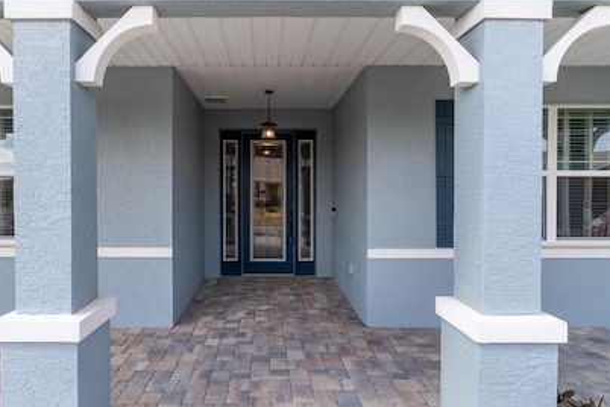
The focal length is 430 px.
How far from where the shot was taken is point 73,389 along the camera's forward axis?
1.99 metres

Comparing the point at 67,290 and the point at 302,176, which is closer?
the point at 67,290

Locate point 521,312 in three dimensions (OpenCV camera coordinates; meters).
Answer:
(1.04, 0.53, 2.20)

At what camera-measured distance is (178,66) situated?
13.9ft

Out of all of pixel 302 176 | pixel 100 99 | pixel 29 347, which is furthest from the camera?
pixel 302 176

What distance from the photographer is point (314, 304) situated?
211 inches

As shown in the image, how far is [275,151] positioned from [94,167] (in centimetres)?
468

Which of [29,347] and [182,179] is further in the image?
[182,179]

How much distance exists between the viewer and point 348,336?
425 centimetres

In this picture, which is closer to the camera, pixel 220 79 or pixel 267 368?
pixel 267 368

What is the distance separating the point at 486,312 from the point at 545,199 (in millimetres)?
3171

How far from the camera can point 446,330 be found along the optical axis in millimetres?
2533

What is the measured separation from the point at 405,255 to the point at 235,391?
89.0 inches

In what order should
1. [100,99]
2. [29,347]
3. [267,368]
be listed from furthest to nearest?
[100,99] → [267,368] → [29,347]

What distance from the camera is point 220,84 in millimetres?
4967

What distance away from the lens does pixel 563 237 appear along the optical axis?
4901 mm

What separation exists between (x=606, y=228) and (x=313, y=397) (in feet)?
12.7

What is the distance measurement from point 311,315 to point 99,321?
119 inches

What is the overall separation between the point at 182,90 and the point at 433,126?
110 inches

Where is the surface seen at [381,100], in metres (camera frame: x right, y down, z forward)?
(0.76, -1.04, 4.44)

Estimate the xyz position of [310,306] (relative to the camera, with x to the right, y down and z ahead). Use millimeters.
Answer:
(37, 1253, 5298)

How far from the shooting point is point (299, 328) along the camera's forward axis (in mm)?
4443

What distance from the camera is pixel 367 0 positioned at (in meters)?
2.16
